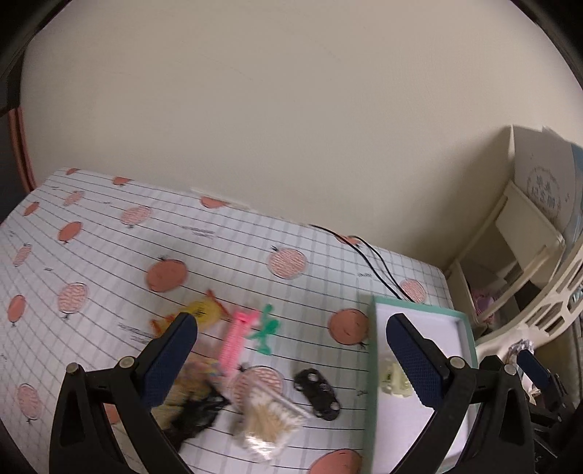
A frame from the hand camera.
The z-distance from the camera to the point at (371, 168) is 36.9 cm.
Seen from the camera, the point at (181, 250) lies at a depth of 33.1 cm.
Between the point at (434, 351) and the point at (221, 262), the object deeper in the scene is the point at (221, 262).
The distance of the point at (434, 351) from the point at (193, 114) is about 46.4 cm.
